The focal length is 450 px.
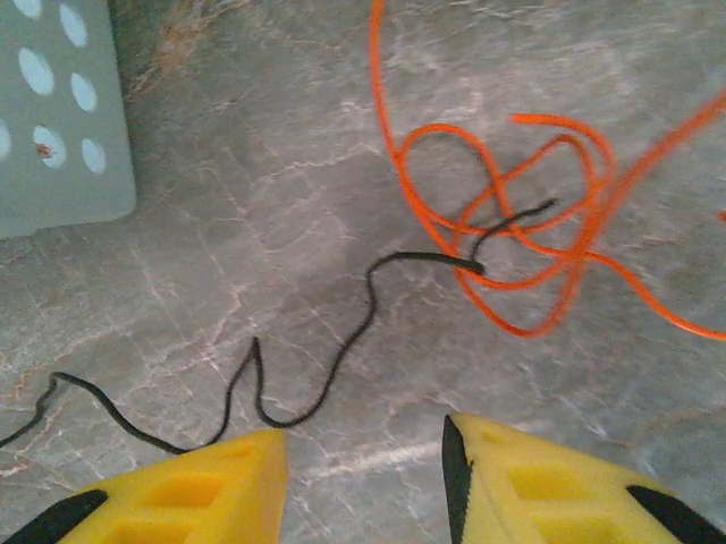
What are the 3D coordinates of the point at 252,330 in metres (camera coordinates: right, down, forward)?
(-0.032, 0.017, 0.136)

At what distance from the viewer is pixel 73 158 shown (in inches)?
3.87

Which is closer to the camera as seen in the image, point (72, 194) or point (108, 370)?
point (72, 194)

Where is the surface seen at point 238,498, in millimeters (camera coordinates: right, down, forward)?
(-17, 32, 63)

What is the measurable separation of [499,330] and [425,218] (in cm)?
4.0

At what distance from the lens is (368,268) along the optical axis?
131 millimetres

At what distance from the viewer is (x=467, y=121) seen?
124mm

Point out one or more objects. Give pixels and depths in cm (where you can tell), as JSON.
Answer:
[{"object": "black cable", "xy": [357, 331]}, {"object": "grey marbled worktop", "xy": [227, 227], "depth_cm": 13.1}]

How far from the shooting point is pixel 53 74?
0.307 feet

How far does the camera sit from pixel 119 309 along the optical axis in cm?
13.7

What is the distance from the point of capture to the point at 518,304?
130 millimetres

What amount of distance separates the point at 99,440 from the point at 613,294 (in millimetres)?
166

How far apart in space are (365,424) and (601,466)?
81 millimetres

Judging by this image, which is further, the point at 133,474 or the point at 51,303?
the point at 51,303

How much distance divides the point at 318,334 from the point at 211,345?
0.109ft

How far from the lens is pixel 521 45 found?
0.393ft

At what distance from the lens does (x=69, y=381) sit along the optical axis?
0.464 ft

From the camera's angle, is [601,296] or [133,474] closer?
[133,474]
